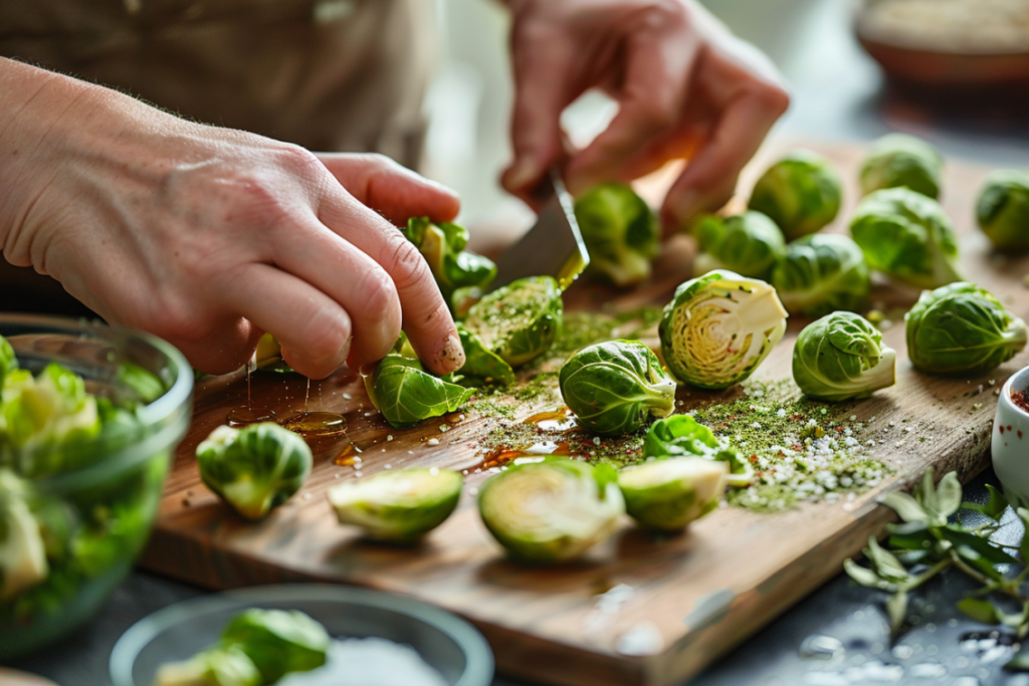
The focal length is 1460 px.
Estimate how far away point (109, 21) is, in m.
0.581
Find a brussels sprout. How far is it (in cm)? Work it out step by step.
Pixel: (552, 508)
Edges: (482, 516), (623, 500)
Size in the image = √((623 - 482)² + (516 - 500)²) = 142 px
Real size ≈ 4.0 cm
Depth = focal length · real size / size in the image = 1460 · 4.0 / 142 = 41.1 cm
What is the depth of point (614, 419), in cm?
48.7
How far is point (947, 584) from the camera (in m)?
0.421
